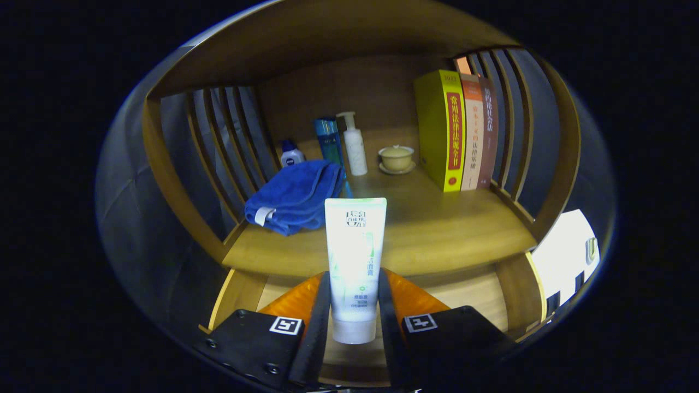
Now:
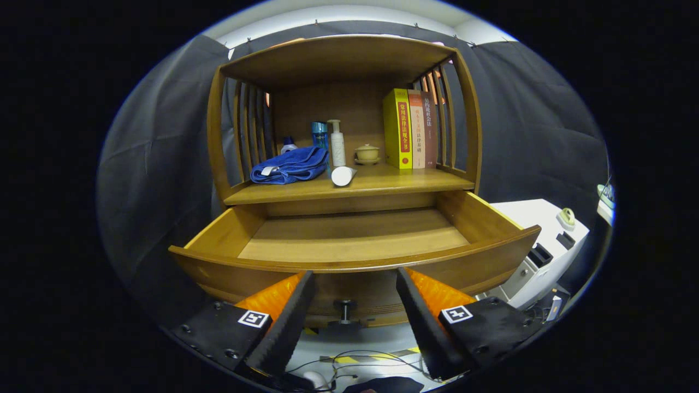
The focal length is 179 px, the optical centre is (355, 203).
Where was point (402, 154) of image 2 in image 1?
[449, 172]
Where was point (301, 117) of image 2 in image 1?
[301, 111]
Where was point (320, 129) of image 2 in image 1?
[327, 129]
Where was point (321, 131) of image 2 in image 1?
[330, 132]
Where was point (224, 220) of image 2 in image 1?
[231, 286]
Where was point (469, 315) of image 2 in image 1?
on the gripper
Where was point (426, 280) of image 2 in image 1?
on the gripper
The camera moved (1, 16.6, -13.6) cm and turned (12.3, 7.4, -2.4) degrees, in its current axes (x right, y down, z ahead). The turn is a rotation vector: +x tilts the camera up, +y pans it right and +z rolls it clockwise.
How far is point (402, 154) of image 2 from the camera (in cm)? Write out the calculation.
Match in image 1: (449, 172)
Lens distortion: too large to triangulate
Estimated depth ~ 47.0 cm
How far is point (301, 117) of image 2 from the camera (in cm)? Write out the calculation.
Match in image 1: (301, 111)
Lens distortion: too large to triangulate
Estimated depth ~ 58.1 cm
